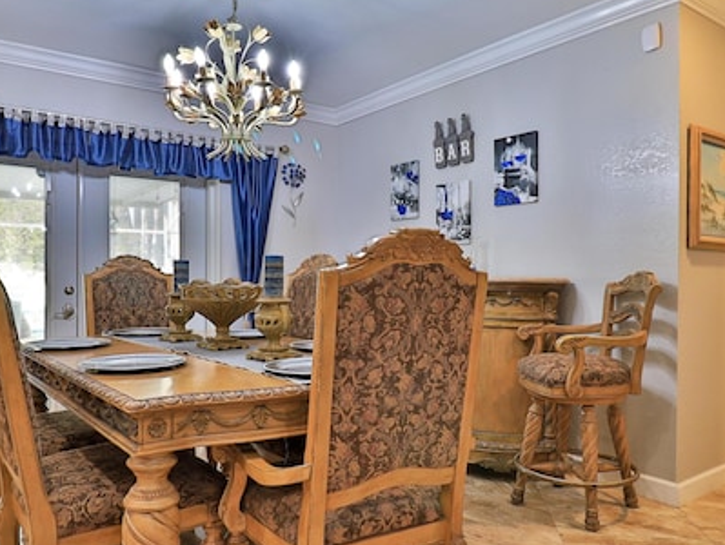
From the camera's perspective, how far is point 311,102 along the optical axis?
478 centimetres

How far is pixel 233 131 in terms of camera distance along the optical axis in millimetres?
2834

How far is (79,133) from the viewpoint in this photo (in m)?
3.81

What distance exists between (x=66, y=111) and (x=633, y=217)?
3.37 m

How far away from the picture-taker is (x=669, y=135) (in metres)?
2.88

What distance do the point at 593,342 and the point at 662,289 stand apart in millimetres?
521

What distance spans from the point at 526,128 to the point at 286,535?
2.78 metres

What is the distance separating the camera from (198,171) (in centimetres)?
428

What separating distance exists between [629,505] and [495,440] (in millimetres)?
674

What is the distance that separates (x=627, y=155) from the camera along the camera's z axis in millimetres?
3051

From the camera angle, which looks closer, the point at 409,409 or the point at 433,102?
the point at 409,409

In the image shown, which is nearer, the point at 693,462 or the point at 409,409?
the point at 409,409

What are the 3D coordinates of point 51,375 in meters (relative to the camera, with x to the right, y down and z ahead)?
(-1.04, 0.34, 2.01)

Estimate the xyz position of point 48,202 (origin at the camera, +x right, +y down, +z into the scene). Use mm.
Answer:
(-1989, -439, 3855)

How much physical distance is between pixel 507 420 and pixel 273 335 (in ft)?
5.36

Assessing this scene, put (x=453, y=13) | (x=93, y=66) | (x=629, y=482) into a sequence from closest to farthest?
(x=629, y=482) < (x=453, y=13) < (x=93, y=66)

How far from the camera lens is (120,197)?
163 inches

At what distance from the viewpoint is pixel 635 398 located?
9.76 ft

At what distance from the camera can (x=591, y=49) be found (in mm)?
3232

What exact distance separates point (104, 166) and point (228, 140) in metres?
1.55

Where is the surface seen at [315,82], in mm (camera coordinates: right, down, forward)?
(-334, -1329, 4343)

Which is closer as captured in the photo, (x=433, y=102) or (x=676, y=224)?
(x=676, y=224)

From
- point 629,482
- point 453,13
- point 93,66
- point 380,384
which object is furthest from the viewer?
point 93,66
